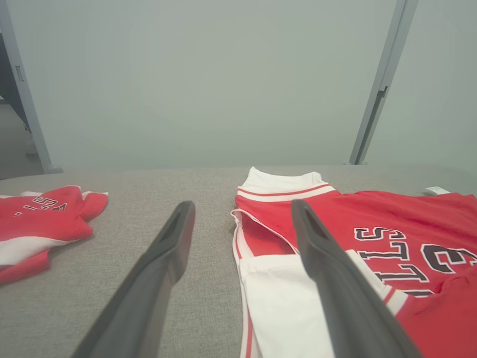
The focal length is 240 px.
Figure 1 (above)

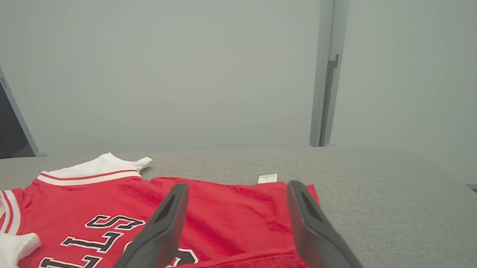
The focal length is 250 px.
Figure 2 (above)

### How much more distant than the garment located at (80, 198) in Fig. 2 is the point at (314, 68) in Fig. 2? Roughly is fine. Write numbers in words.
Thirty-nine centimetres

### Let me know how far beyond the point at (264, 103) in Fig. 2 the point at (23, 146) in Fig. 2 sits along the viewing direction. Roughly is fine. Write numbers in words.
Eighty-eight centimetres

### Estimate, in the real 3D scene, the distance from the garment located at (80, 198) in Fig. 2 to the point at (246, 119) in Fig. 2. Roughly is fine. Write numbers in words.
Fifty-three centimetres

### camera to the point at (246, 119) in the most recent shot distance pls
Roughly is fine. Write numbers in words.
Seventy-seven centimetres

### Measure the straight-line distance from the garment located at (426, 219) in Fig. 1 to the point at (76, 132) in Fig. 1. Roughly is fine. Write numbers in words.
Eighty-one centimetres

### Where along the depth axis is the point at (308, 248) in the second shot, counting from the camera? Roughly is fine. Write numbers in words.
Eight centimetres

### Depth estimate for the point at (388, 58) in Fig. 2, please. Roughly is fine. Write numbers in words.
Sixty-nine centimetres

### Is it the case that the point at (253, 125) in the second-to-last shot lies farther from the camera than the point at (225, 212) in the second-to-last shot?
Yes

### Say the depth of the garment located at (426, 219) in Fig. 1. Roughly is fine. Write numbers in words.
Thirty-two centimetres

